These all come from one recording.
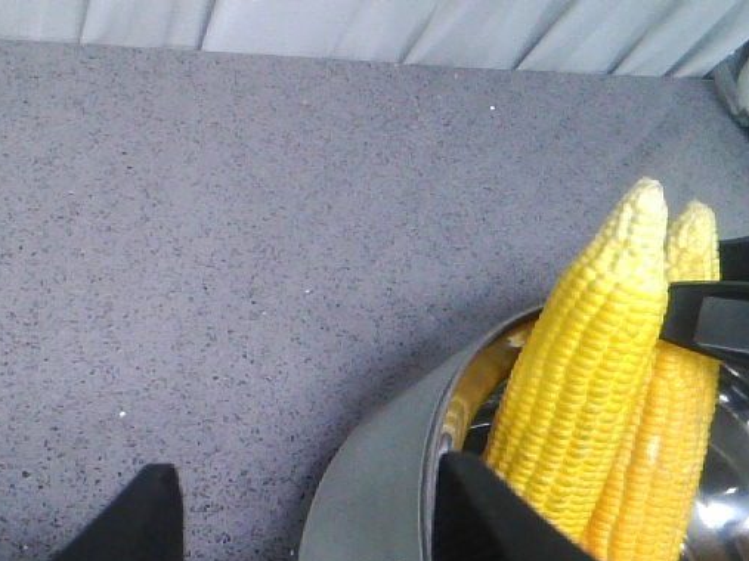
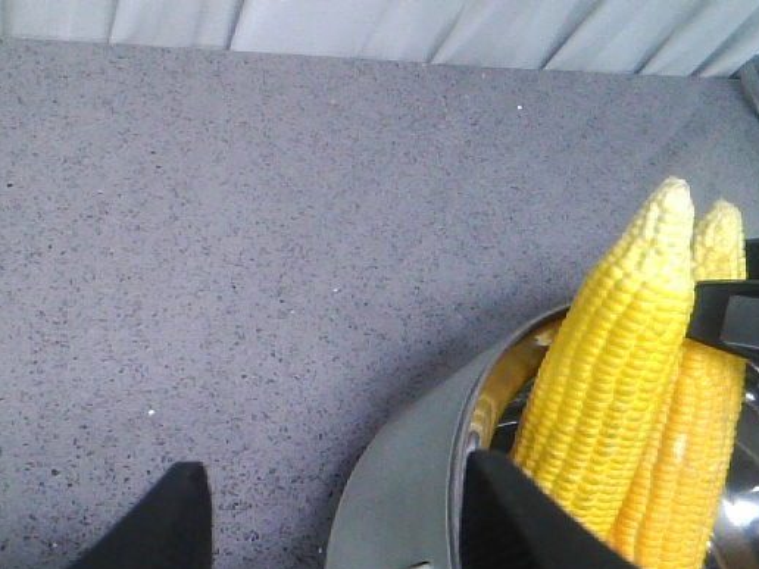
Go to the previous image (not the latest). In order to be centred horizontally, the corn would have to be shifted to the left.
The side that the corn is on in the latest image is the right.
